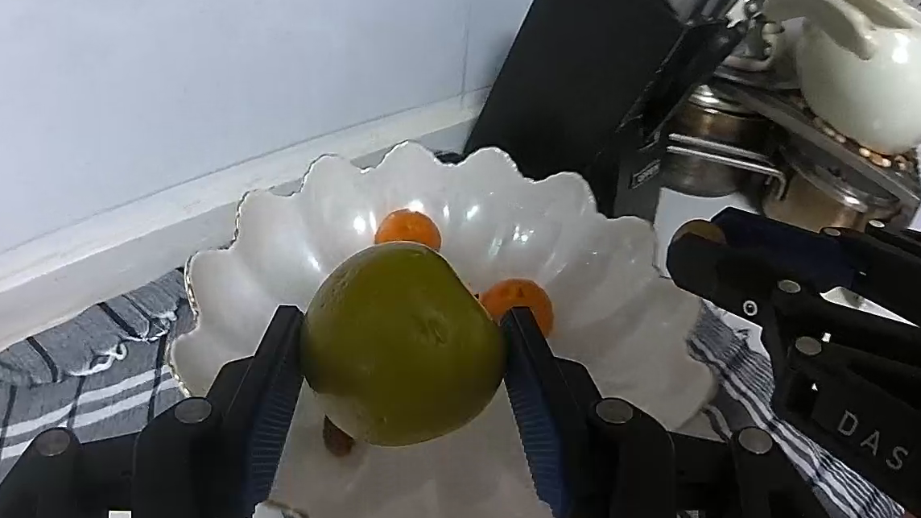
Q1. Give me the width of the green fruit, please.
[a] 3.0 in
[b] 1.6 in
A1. b

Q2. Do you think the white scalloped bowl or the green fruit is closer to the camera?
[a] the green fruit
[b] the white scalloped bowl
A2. a

